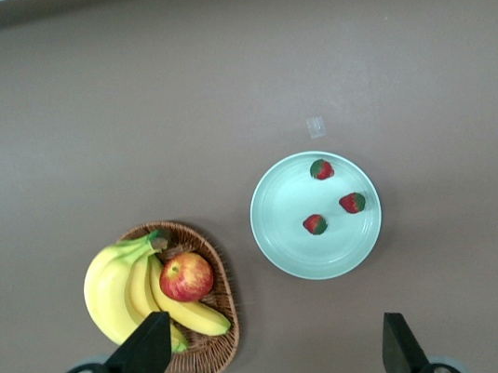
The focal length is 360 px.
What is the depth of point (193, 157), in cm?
57.6
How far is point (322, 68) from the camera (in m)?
0.540
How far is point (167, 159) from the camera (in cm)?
58.1
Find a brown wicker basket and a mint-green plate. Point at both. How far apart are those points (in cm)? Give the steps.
Brown wicker basket: pixel (208, 356), depth ≈ 60.0 cm
Mint-green plate: pixel (286, 196), depth ≈ 56.3 cm
Gap in the image plane ≈ 30.0 cm
Depth gap = 60.0 - 56.3 = 3.7 cm
Total distance = √(gap in the image plane² + depth gap²) = √(30.0² + 3.7²) = 30.2 cm
